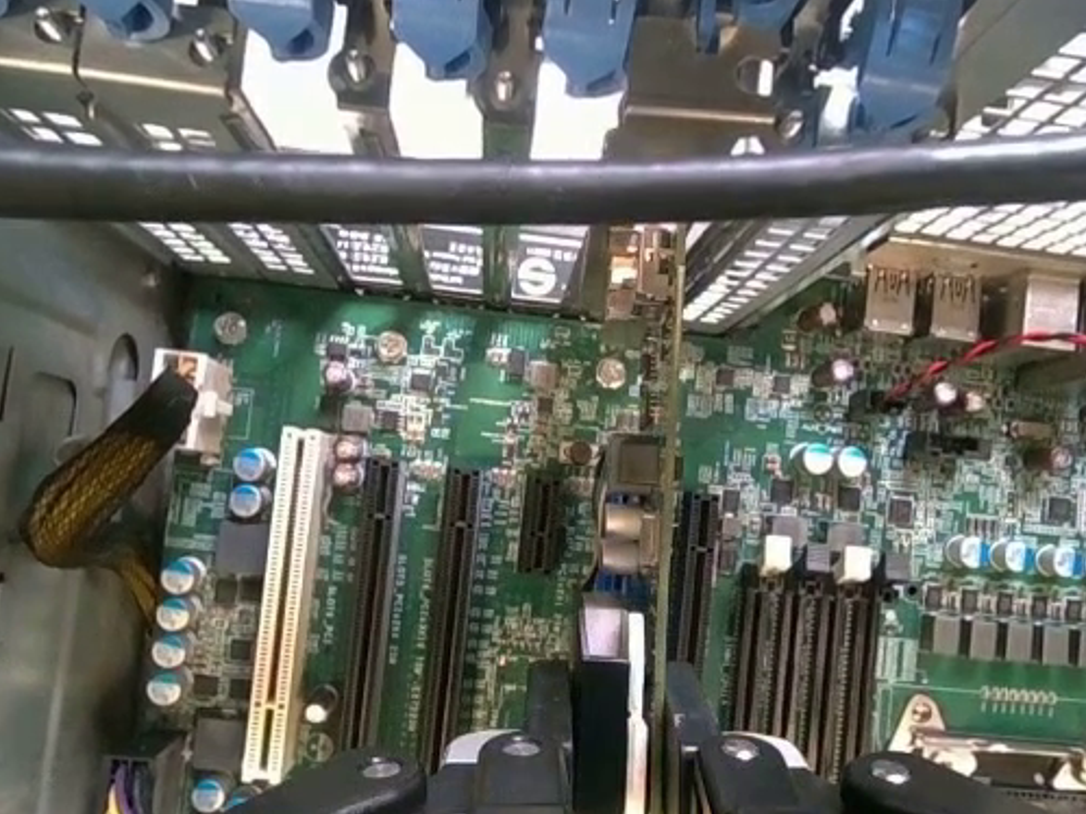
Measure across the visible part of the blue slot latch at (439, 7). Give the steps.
True size ≈ 1.1 cm
Opposite edges: (392, 7), (484, 7)
Size in pixels = 484 − 392 = 92 px
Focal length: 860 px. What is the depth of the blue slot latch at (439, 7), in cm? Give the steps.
Depth = focal length × true size / size in pixels = 860 × 1.1 / 92 = 10.3 cm
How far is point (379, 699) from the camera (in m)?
0.216
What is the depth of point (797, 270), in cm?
16.9
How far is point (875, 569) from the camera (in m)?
0.220
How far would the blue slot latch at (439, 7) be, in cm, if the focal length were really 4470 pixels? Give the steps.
Depth = focal length × true size / size in pixels = 4470 × 1.1 / 92 = 53.4 cm
